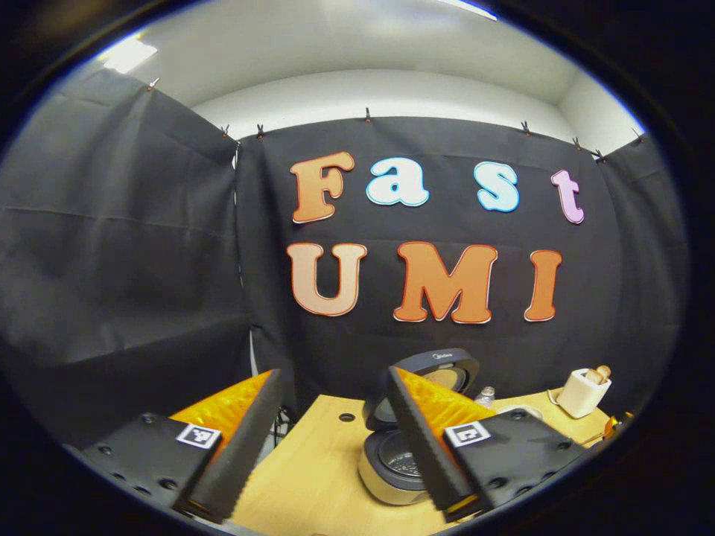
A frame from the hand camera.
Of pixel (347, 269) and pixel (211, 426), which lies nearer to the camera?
pixel (211, 426)
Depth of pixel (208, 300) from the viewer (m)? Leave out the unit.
0.716
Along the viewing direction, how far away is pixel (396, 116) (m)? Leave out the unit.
0.888
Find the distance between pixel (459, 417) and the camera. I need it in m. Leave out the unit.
0.080
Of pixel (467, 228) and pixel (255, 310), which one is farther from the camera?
pixel (255, 310)
